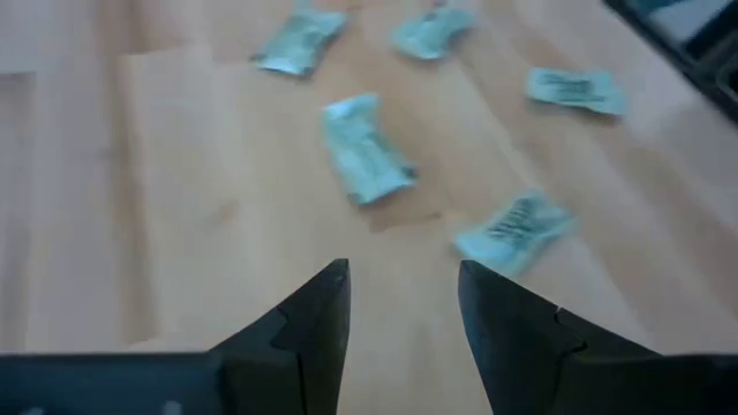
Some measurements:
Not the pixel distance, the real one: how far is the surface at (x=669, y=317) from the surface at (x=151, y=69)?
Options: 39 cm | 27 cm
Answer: 27 cm
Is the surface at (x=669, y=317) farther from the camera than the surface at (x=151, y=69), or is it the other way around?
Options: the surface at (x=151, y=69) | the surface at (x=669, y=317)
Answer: the surface at (x=151, y=69)
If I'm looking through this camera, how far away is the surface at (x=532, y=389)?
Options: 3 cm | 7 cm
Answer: 7 cm
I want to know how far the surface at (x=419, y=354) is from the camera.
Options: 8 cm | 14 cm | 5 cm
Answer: 14 cm
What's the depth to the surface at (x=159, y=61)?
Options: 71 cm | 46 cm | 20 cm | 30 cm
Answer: 20 cm
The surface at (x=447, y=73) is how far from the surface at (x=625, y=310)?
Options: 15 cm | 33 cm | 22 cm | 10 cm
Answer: 15 cm
